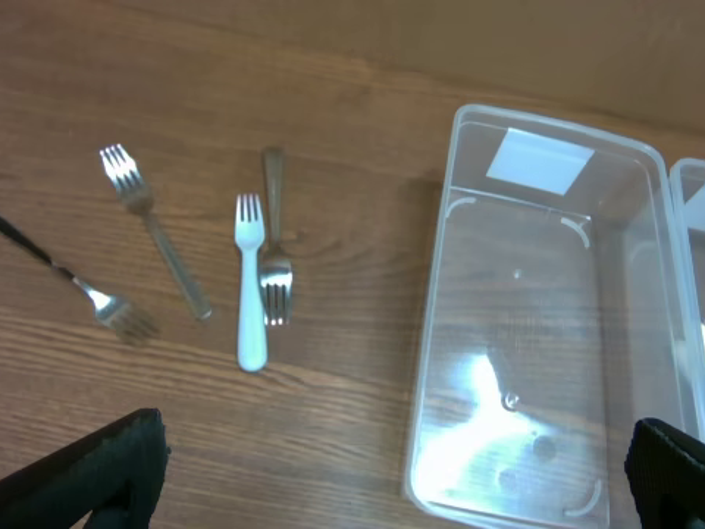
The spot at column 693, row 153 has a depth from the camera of 20.9 inches.
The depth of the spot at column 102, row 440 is 3.2 inches.
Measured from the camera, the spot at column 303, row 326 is 15.6 inches away.
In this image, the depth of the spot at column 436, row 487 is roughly 13.5 inches.
